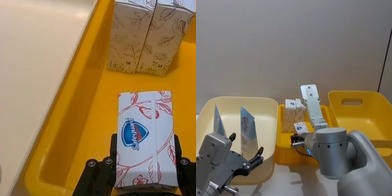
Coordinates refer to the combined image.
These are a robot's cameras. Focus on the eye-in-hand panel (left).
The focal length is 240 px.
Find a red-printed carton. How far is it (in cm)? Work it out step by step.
Pixel: (145, 122)
Opposite edges: (144, 91), (146, 187)
Size in pixels = √((146 - 144)² + (187 - 91)²) = 96 px
Real size ≈ 5.8 cm
Depth = focal length · real size / size in pixels = 240 · 5.8 / 96 = 14.5 cm
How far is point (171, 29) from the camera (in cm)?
22.5
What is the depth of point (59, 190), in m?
0.152
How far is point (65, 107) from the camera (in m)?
0.185
